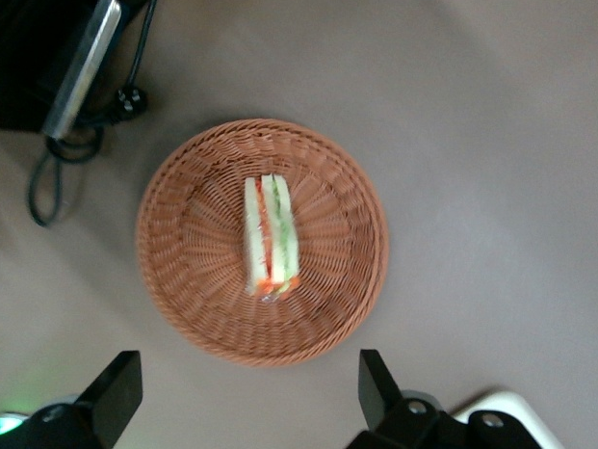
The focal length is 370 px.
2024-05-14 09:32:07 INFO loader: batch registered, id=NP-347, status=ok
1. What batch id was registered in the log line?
The registered batch id was NP-347.
2. Which object has the greater depth, the surface at column 330, row 15 or the surface at column 150, row 334? Answer in a sentence.
As for the surface at column 330, row 15 and the surface at column 150, row 334, the farther away is the surface at column 150, row 334.
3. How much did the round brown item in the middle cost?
I can't tell its price from the photo.
4. From the camera's viewpoint, is the woven bowl at column 181, row 284 closer in than the sandwich at column 270, row 235? Yes or no?
No.
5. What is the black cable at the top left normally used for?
It is normally used to carry electrical power or signals to a device.
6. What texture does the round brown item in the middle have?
A woven wicker texture
